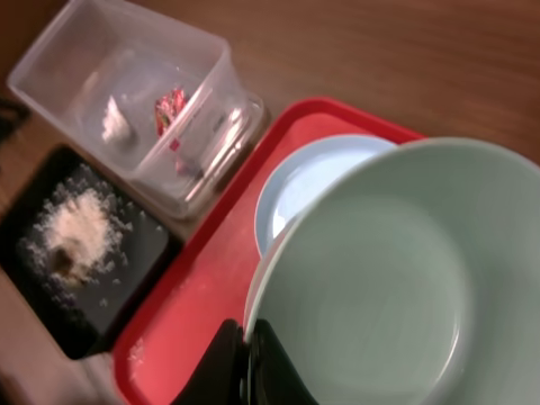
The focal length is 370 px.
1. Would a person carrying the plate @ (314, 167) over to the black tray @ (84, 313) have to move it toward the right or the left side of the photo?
left
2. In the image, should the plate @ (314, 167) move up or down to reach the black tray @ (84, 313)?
down
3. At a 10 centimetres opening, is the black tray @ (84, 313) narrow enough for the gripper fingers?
No
